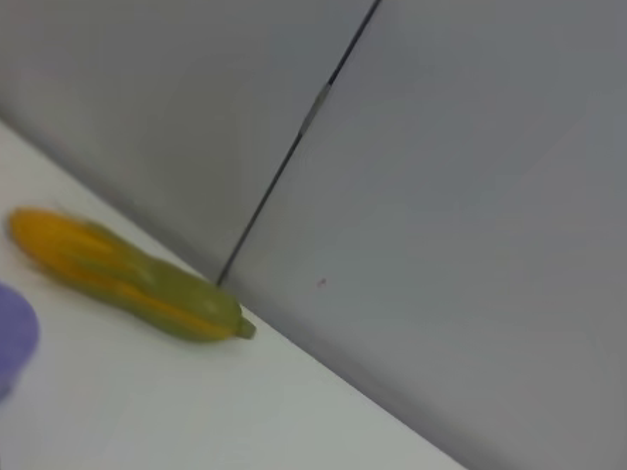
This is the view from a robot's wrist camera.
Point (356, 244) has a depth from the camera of 62.3 cm.
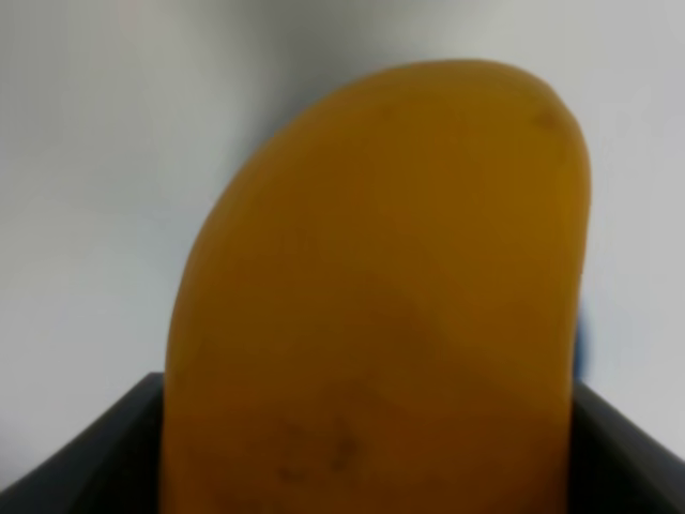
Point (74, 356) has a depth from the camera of 26.1 cm.
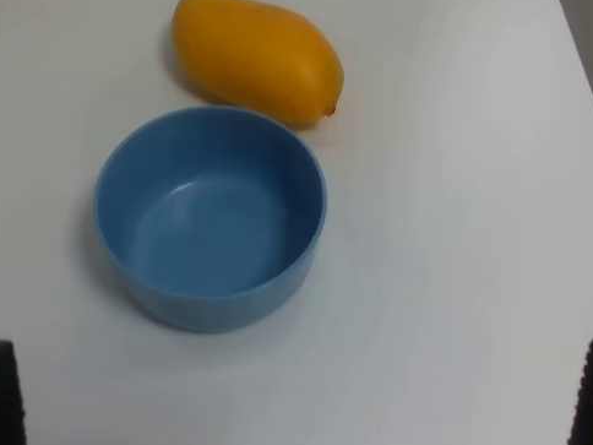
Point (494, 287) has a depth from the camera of 41.6 cm.
